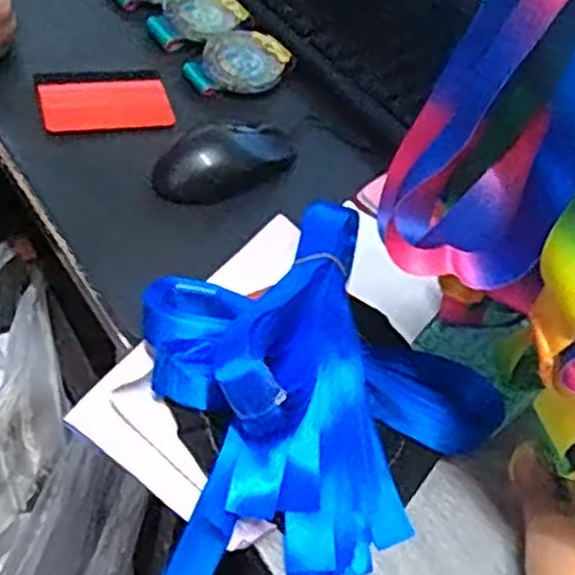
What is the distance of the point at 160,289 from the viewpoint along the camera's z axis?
46.1 centimetres

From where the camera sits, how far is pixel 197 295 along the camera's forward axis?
1.525ft

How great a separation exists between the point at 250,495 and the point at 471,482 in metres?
0.139

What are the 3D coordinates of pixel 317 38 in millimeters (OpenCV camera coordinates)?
(27, -223, 703)

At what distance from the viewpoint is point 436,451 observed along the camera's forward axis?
467 millimetres

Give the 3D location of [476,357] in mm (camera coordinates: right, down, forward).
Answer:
(120, 44, 507)

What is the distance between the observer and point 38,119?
1.945 feet

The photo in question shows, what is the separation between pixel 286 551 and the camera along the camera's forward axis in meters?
0.409

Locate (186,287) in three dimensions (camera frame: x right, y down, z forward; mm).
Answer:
(-60, 0, 464)

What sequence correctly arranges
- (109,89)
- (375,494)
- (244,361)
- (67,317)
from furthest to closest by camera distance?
1. (67,317)
2. (109,89)
3. (375,494)
4. (244,361)

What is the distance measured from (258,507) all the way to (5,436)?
1.064ft

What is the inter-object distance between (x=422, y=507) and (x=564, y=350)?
0.532 ft

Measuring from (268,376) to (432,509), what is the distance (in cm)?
13.4

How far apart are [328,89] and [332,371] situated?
0.325m

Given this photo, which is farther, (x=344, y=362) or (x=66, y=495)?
(x=66, y=495)

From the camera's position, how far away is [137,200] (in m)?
0.570

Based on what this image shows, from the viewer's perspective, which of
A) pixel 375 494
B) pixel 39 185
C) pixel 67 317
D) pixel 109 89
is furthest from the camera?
pixel 67 317

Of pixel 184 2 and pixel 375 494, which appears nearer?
pixel 375 494

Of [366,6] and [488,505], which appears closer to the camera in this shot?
[488,505]

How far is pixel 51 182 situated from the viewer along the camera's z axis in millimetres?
563

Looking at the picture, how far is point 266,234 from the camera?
549mm

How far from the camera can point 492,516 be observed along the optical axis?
453 mm

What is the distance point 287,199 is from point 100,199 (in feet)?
0.467
